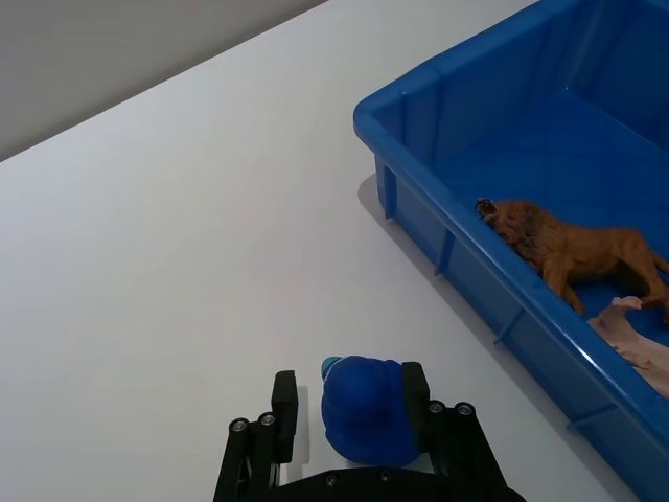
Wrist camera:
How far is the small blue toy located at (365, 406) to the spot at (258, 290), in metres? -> approximately 0.098 m
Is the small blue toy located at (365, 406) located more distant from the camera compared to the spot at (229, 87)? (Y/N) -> N
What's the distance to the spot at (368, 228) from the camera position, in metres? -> approximately 0.239 m
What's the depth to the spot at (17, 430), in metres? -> approximately 0.198 m
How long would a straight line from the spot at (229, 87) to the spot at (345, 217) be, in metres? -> approximately 0.151 m
